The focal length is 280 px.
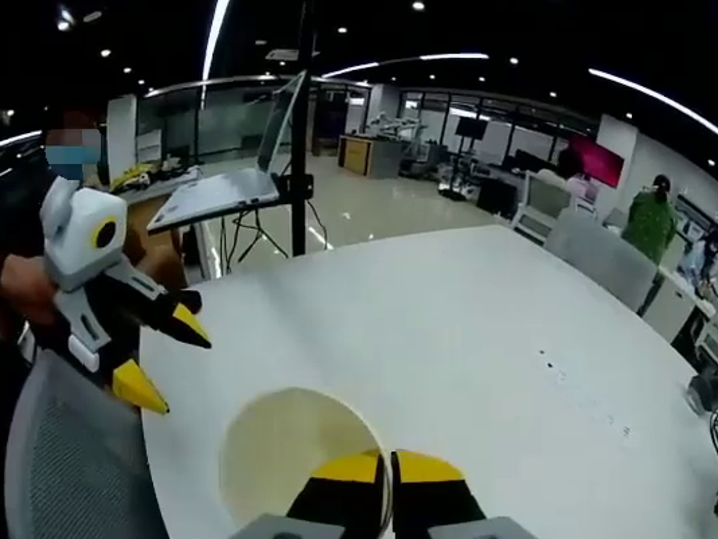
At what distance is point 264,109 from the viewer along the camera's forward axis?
4894mm

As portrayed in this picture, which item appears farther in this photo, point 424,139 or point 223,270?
point 424,139

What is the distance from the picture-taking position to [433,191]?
182.70 inches

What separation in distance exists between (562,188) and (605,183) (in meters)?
1.02

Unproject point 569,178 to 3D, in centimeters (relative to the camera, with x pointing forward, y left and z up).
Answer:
(214.6, -203.9, 102.2)

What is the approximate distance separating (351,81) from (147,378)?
6752 mm

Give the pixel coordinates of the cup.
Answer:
(292, 459)

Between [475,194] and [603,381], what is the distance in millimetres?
4541

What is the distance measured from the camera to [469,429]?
29.2 cm

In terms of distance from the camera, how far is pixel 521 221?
193.7 cm

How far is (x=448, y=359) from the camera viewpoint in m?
0.40

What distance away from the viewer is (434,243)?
0.78 metres

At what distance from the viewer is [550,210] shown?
1.71 m

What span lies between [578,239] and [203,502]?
1202mm

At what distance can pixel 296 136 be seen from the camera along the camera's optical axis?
60.6 cm

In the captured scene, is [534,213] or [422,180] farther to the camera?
[422,180]

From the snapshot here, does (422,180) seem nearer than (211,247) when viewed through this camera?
No

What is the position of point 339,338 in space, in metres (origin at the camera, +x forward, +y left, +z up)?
(0.423, 0.031, -0.104)
